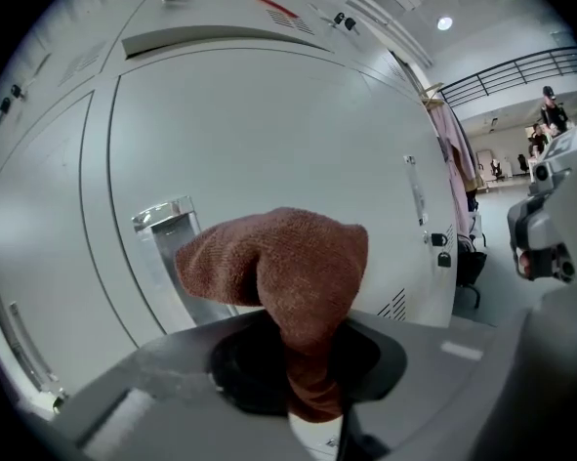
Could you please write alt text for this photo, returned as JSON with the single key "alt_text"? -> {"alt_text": "Wide-angle view from a robot gripper with a brown cloth in front of pale metal lockers, and a room with a railing in the background."}
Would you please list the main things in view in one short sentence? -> In view are a brown cloth, a gripper, pale metal lockers, hanging clothes, a black railing, a ceiling light and part of some white and black equipment.
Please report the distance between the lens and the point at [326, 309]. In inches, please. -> It's roughly 2.5 in from the lens.
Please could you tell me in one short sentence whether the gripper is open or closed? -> The gripper appears to be closed on the brown cloth, though the cloth hides much of its jaws.
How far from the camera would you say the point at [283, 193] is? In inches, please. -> It's 4.1 in away.
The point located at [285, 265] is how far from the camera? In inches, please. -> About 2.5 in.
